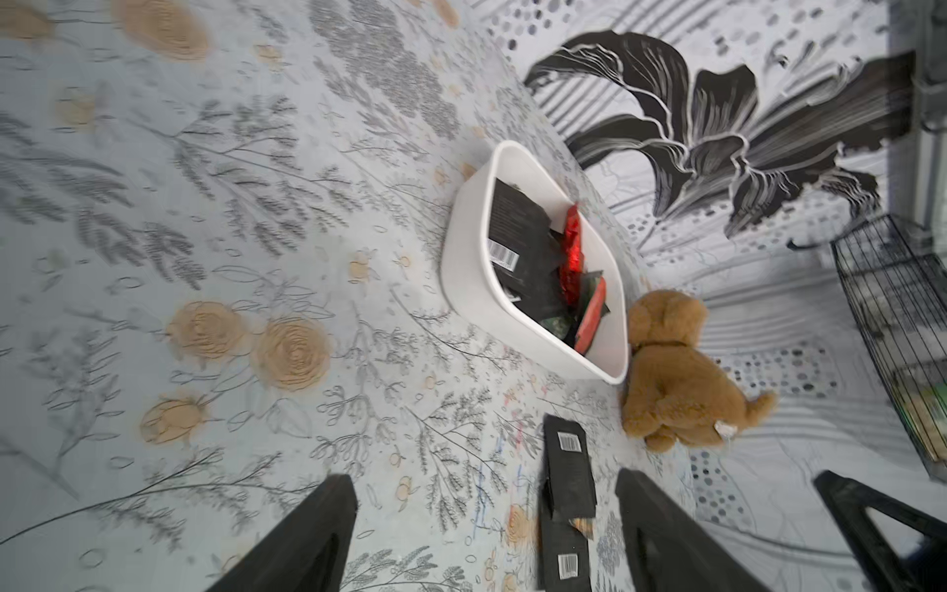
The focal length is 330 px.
If this photo were printed and then turned round through a half circle, which side would the plush toy be on, left or right? Answer: Left.
To hide the plush toy, which half of the photo should you cover, the left or right? Answer: Right.
